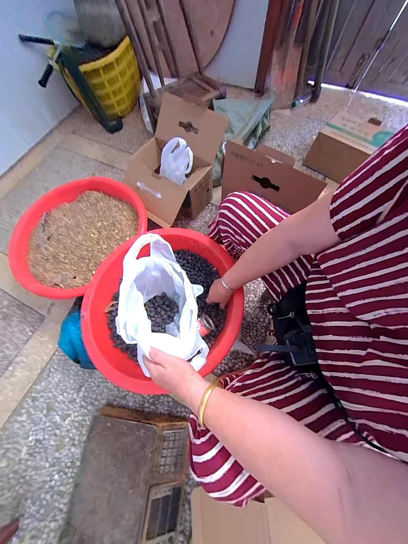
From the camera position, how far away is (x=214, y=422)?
26.0 centimetres

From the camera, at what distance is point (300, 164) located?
110.3cm

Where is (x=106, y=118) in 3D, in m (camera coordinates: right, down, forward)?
(-0.745, -1.175, 1.363)

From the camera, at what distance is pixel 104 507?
21.82 inches

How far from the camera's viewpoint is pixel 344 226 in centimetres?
24.8

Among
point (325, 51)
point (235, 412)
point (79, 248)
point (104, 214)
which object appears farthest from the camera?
point (325, 51)

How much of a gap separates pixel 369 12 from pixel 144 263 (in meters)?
1.823

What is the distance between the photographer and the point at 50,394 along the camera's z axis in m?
0.752

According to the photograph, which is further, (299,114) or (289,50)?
(299,114)

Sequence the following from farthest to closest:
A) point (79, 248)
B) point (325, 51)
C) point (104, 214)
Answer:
point (325, 51) → point (104, 214) → point (79, 248)

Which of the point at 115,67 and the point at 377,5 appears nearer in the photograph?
the point at 377,5

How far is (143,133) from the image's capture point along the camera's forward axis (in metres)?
1.413

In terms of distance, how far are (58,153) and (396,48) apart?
231.6cm

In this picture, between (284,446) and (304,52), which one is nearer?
(284,446)

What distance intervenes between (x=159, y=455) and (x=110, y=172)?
153.1 centimetres

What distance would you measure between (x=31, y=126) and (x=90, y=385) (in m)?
1.904

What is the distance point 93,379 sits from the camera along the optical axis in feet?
2.500

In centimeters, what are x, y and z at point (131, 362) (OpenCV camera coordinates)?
(-23.0, 28.7, 56.3)

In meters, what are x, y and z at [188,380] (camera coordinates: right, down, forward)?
(-0.026, 0.178, 0.293)

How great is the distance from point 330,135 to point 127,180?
1.087m

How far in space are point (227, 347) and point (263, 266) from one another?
24.9cm

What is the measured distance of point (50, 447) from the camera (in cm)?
69.2

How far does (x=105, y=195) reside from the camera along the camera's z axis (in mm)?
917
